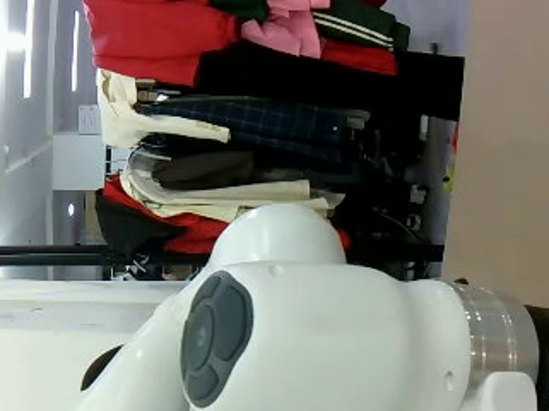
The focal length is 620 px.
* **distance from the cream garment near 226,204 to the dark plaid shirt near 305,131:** 329 mm
